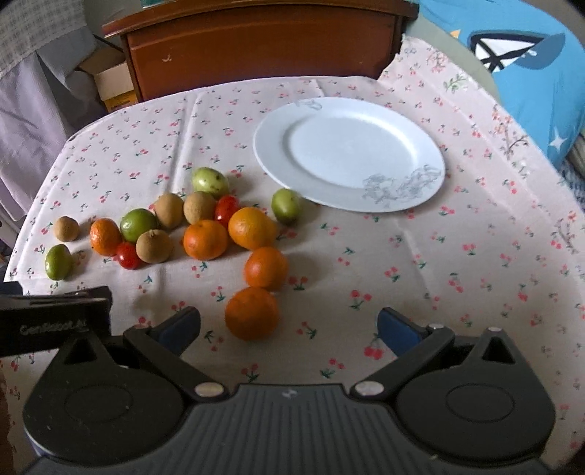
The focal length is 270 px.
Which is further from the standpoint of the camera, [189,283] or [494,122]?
[494,122]

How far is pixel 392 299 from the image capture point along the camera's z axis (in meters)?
0.178

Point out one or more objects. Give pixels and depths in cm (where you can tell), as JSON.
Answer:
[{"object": "white plate", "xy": [347, 153], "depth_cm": 27.0}, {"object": "dark wooden cabinet", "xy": [263, 44], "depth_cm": 33.6}, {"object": "blue printed cushion", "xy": [529, 62]}]

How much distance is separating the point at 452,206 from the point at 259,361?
0.221 metres

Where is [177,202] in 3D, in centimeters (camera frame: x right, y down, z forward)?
(-9.2, -3.6, 21.0)

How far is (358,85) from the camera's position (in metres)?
0.378

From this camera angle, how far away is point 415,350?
0.233 ft

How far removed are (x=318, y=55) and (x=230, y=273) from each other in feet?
1.247

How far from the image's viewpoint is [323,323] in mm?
170

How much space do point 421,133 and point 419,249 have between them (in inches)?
6.71

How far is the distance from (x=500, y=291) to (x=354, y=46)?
410 millimetres

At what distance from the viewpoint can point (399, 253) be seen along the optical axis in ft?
0.657

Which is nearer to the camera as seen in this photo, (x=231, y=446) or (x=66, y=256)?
(x=231, y=446)

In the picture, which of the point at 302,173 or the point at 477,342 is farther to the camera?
the point at 302,173

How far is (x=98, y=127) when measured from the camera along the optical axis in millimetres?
339

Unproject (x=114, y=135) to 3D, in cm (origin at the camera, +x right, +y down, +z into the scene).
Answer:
(-26.1, -16.5, 32.2)

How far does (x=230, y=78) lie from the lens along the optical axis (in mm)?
377

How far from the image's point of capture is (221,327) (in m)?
0.169
